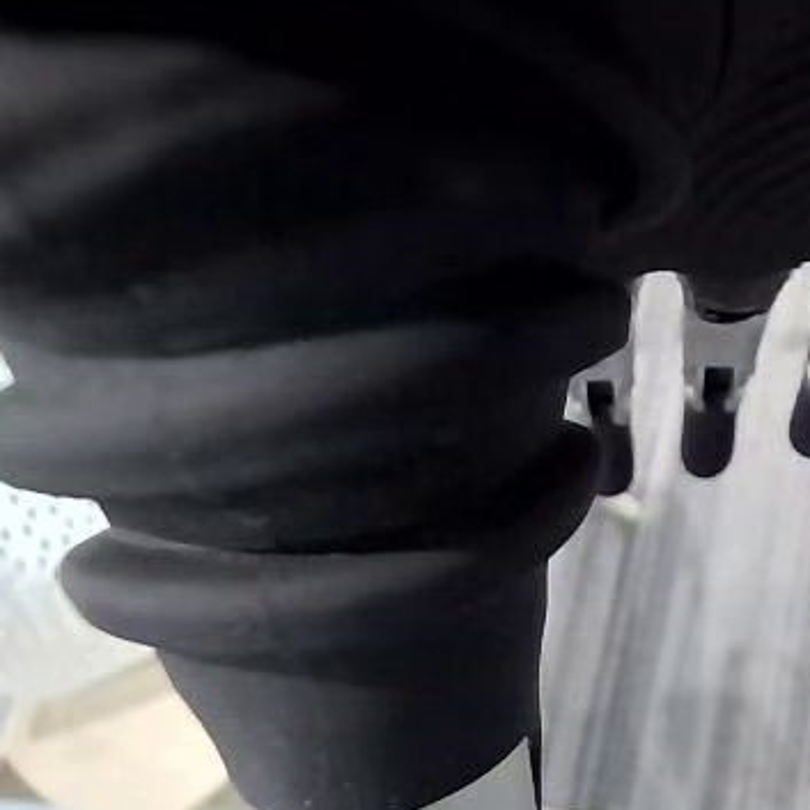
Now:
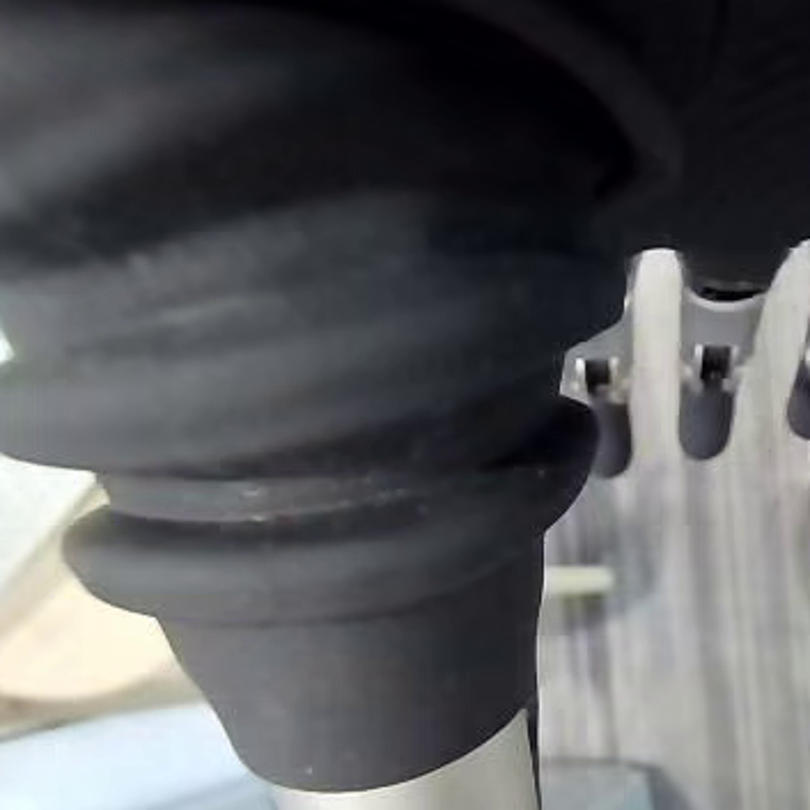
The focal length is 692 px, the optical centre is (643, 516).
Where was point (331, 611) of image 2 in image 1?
on the gripper
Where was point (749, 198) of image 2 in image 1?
on the gripper
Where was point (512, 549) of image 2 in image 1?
on the gripper
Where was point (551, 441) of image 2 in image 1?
on the gripper
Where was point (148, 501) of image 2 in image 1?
on the gripper
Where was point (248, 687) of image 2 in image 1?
on the gripper
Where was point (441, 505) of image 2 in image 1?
on the gripper
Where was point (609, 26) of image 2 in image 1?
on the gripper
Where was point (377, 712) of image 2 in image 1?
on the gripper
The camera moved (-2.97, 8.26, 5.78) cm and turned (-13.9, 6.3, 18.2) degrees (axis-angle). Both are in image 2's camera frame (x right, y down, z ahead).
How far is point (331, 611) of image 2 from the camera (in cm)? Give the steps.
Same point in image 1: it moves with the camera, so can't triangulate
Estimated depth ≈ 5.7 cm
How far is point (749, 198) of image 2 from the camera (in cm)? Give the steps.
Same point in image 1: it moves with the camera, so can't triangulate
Estimated depth ≈ 7.9 cm
